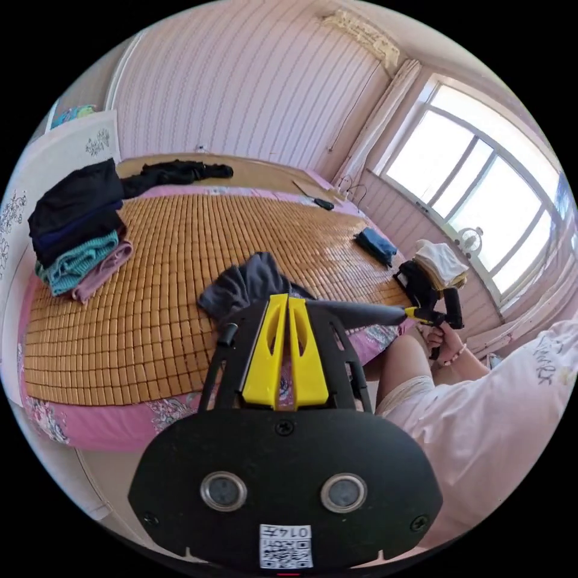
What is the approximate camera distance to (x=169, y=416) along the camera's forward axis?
254 millimetres

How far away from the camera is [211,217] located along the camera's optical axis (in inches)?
26.11

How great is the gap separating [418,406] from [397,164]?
2740mm

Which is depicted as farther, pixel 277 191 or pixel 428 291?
pixel 277 191

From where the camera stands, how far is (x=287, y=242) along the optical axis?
745 millimetres

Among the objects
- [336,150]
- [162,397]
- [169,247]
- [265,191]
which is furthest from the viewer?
[336,150]

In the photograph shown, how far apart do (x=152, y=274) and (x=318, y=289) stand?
577 millimetres

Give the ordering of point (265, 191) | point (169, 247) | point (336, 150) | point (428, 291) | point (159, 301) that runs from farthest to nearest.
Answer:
point (336, 150), point (265, 191), point (428, 291), point (169, 247), point (159, 301)

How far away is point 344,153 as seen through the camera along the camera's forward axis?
1.875 meters

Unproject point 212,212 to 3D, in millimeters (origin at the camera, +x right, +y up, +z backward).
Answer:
(-365, 386, -687)

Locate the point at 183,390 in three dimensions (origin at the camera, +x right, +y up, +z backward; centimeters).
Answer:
(-23.6, -21.1, -29.6)

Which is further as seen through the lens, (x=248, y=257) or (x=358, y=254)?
(x=358, y=254)

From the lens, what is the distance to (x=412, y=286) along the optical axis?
2.755 ft

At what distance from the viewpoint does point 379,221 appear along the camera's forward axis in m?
1.917

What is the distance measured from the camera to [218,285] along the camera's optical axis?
471 mm

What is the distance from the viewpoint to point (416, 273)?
2.634 feet

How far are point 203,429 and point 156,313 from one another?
44.9 cm

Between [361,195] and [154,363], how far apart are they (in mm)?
2685

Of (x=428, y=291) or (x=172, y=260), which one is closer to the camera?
(x=172, y=260)

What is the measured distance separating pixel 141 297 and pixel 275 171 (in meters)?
1.639

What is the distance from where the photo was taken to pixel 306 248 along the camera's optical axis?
0.767 m

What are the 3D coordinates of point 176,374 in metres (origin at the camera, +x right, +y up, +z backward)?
(-0.259, -0.179, -0.307)

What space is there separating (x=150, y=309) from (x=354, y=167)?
2.626 meters
